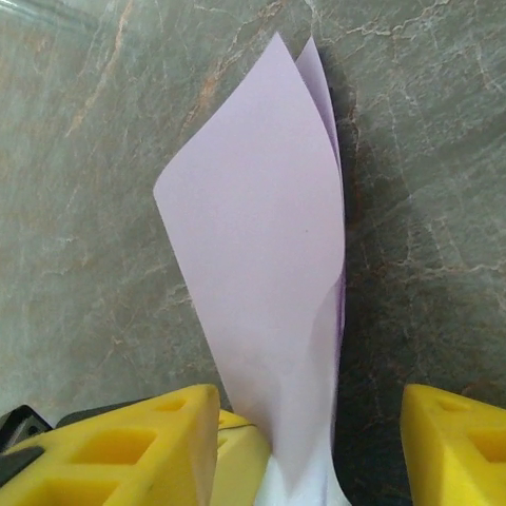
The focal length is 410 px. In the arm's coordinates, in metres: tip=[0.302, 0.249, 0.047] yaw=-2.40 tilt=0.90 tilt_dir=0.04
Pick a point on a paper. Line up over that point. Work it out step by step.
Paper: pixel (250, 197)
Where the gripper would land: (386, 381)
Gap right in the image ≈ -0.056 m
Gap up in the image ≈ 0.060 m
Image right, in the arm's axes = (cos(yaw), sin(yaw)) = (cos(-2.40), sin(-2.40)) = (-0.737, -0.675)
Image up, in the arm's axes = (-sin(yaw), cos(yaw)) = (0.675, -0.737)
Move = gap right * image right + gap up * image up = -0.056 * (-0.737, -0.675) + 0.060 * (0.675, -0.737) = (0.082, -0.006) m
Goal = tip + move = (0.302, 0.249) + (0.082, -0.006) = (0.384, 0.243) m
Distance to move = sqrt(0.082^2 + (-0.006)^2) = 0.082 m
Lined up to begin with (within 0.02 m)? 0.082 >= 0.02, so no
